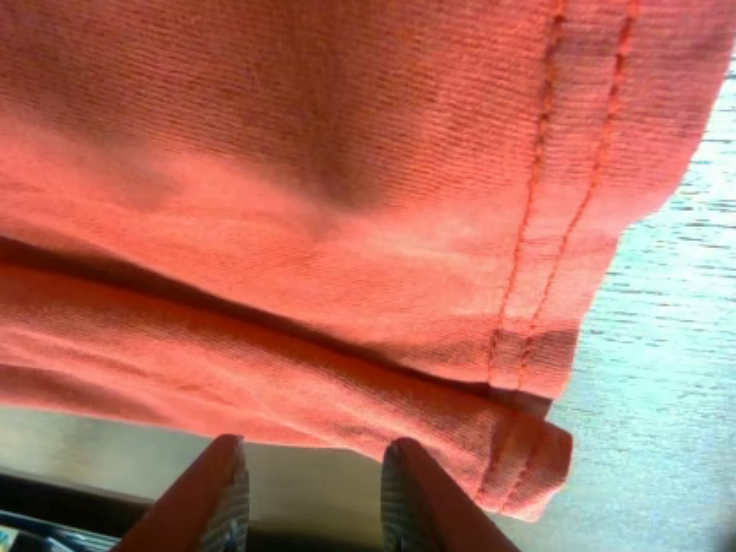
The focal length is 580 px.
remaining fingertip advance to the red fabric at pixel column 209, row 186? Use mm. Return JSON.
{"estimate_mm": 27}

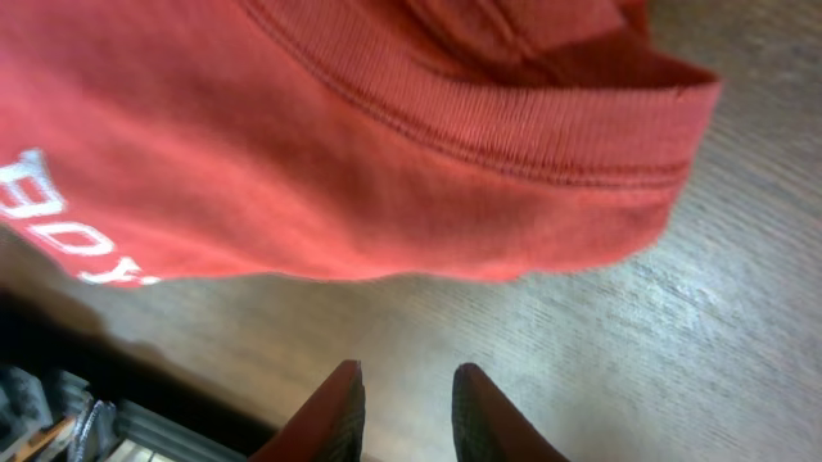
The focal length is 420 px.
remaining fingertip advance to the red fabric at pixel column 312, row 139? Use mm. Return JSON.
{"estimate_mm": 49}

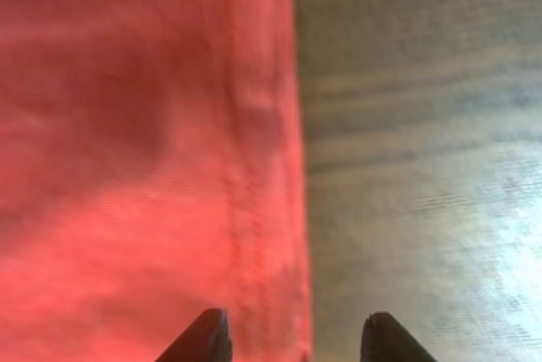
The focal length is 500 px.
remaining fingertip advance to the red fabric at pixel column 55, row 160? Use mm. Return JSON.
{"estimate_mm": 49}

